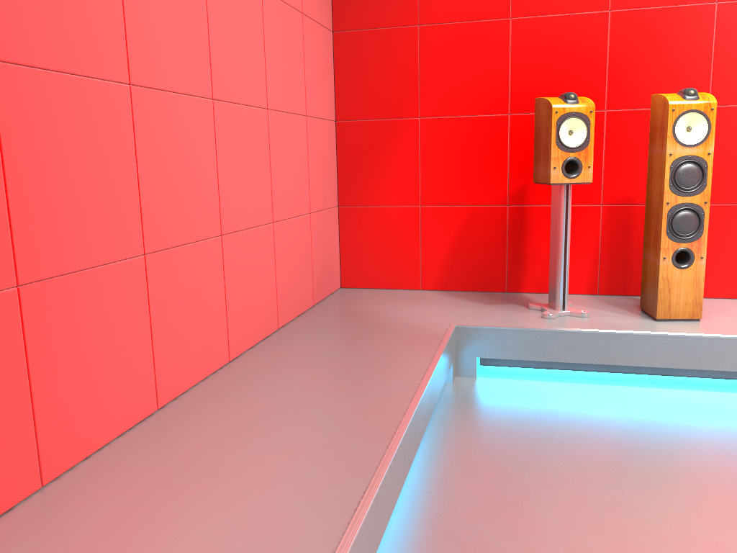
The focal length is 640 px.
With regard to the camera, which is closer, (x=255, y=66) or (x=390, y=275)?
(x=255, y=66)

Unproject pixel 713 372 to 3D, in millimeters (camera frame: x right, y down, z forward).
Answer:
(1581, 440, 2925)

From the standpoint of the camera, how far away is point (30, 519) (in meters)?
1.42

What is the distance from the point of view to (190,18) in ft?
7.11

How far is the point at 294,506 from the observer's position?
4.75ft

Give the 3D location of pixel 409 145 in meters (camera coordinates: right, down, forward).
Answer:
(0.24, -0.75, 3.67)

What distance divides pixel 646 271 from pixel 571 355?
614 mm

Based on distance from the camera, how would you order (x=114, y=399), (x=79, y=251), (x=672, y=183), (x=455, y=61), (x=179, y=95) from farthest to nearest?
1. (x=455, y=61)
2. (x=672, y=183)
3. (x=179, y=95)
4. (x=114, y=399)
5. (x=79, y=251)

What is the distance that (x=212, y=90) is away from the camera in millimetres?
2327

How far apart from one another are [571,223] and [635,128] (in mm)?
586

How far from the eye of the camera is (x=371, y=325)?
3.02 meters

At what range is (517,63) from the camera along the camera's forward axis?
3.45 metres

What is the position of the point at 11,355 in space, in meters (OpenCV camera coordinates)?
(-0.81, 0.18, 1.45)

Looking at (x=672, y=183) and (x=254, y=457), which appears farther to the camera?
(x=672, y=183)

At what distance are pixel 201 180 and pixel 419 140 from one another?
1.70 metres

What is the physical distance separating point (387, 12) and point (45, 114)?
8.10 feet

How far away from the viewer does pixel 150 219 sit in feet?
6.46

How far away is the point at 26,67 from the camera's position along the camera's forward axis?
58.3 inches

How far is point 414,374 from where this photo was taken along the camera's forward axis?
7.62 ft

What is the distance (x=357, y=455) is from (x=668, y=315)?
6.32 feet

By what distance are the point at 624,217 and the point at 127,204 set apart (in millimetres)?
2628

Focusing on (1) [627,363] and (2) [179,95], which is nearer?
(2) [179,95]

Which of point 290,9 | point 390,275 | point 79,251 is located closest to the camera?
point 79,251
